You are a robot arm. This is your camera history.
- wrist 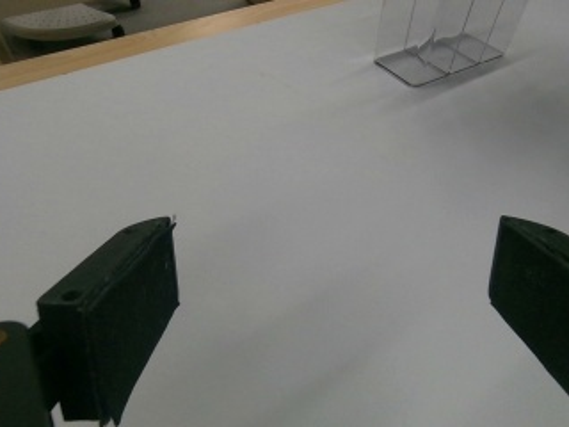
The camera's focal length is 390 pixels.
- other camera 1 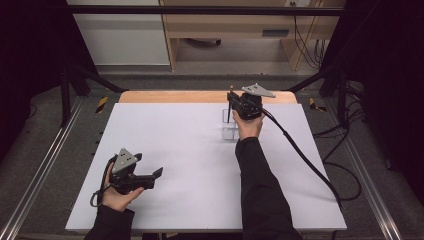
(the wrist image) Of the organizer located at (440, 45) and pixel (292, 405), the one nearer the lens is pixel (292, 405).
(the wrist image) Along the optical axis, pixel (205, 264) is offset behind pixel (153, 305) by 13.2 cm.
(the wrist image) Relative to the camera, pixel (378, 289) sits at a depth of 20.6 cm.
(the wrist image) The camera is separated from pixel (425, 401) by 16.8 cm.
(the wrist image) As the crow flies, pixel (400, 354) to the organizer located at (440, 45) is 25.7 cm.
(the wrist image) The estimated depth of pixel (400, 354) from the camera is 18.2 cm.
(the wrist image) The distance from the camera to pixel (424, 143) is 28.7 cm.
